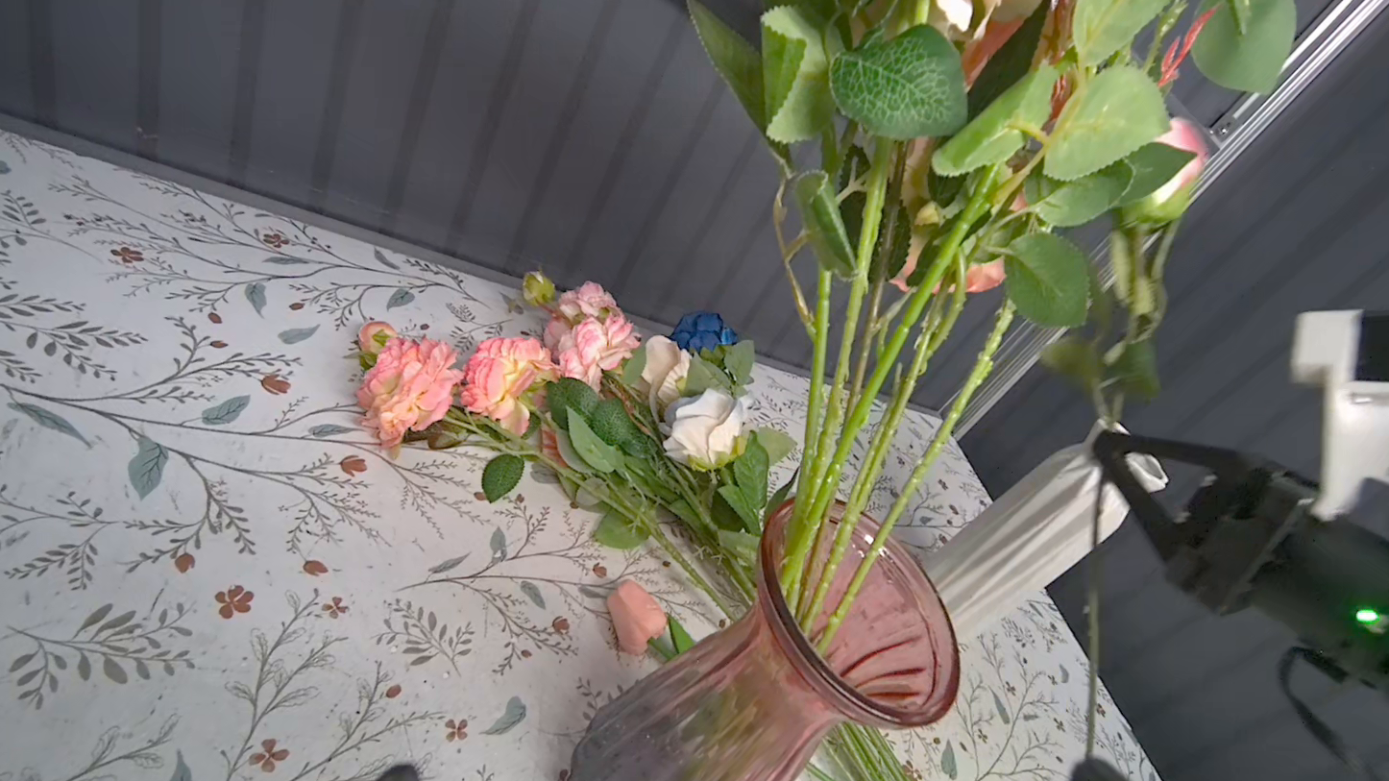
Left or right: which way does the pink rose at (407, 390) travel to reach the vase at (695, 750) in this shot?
Right.
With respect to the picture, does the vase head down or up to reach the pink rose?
Up.
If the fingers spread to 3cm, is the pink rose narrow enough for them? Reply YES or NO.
NO.
